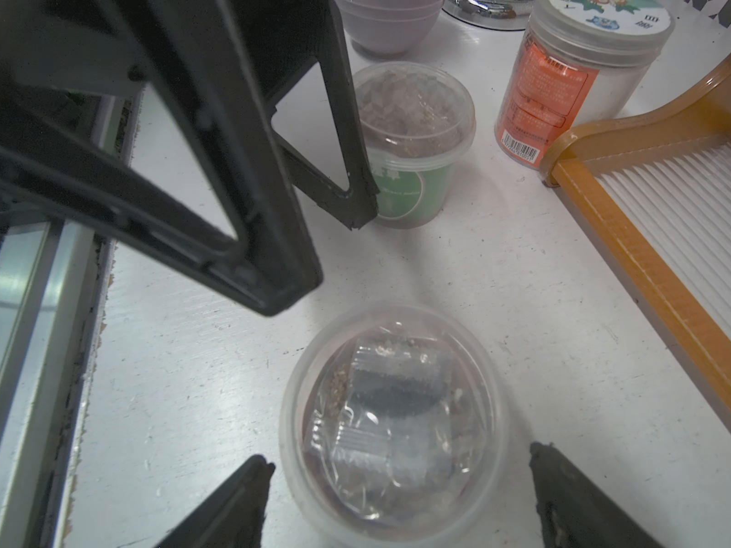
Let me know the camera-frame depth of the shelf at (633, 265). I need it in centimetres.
Approximately 16.9 centimetres
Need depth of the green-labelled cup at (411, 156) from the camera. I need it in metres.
Approximately 0.160 metres
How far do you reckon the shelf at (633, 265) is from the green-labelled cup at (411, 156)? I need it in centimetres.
Approximately 13.9 centimetres
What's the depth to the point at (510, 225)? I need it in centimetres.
Approximately 21.2 centimetres
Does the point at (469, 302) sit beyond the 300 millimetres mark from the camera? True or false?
False
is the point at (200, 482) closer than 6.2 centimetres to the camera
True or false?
False
